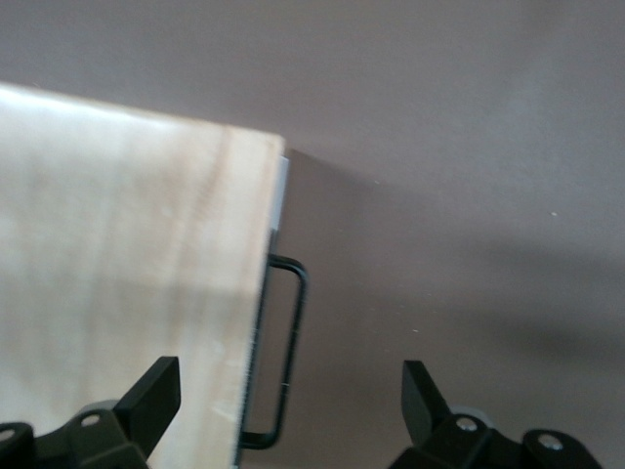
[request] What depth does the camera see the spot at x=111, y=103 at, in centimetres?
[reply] approximately 40.7 centimetres
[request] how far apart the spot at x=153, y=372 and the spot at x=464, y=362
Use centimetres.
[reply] approximately 43.7 centimetres
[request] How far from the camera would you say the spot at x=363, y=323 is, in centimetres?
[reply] approximately 46.4 centimetres
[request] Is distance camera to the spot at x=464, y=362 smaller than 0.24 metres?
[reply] no
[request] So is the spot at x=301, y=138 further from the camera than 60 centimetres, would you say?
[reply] no
